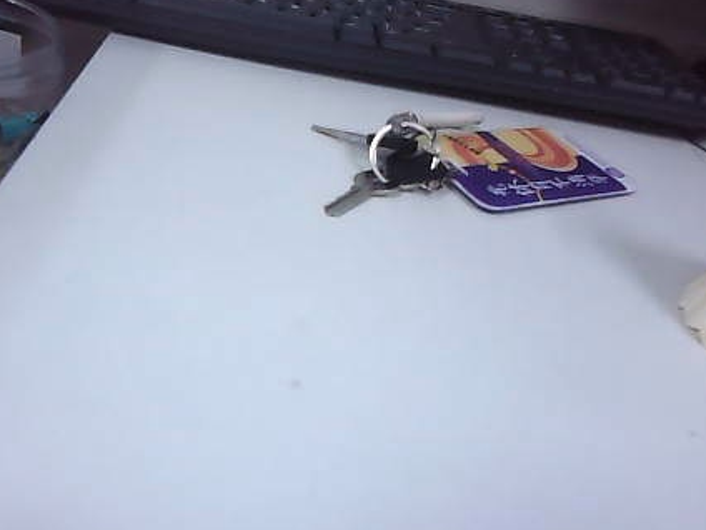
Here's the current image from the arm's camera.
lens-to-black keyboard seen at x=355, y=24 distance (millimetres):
462
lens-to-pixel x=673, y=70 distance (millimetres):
504
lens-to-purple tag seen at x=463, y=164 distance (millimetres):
382
